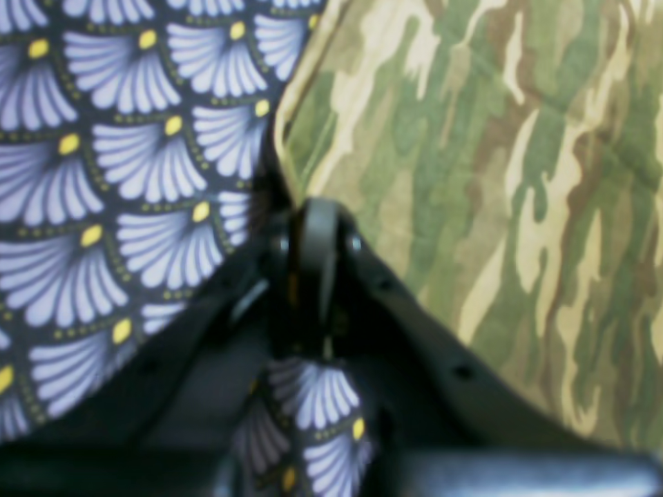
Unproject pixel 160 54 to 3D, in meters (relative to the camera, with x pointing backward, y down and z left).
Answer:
(-0.105, -0.056, 0.049)

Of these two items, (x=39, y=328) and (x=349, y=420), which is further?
(x=349, y=420)

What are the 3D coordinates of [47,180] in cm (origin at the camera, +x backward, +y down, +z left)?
(-9.0, -1.7, 7.2)

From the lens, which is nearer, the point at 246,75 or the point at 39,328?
the point at 39,328

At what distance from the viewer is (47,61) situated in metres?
0.093

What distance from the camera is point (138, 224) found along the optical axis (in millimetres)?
97

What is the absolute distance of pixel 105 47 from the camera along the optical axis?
3.90 inches

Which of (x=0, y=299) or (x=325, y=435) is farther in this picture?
(x=325, y=435)

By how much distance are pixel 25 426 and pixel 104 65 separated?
9.4 centimetres

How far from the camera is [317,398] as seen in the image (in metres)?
0.107

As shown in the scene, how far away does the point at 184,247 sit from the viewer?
3.99 inches

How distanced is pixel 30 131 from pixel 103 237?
1.27 inches

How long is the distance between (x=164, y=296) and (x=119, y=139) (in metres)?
0.045

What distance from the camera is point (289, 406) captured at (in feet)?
0.342

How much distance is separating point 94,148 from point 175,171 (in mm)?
21

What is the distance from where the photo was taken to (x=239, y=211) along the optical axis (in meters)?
0.109

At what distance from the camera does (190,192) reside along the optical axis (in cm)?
10.4

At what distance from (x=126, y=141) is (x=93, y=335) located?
52 millimetres

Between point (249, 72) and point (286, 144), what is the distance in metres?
0.025

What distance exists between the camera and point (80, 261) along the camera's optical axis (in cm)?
9.1

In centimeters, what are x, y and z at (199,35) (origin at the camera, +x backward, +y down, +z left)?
(-11.0, -6.4, 4.0)
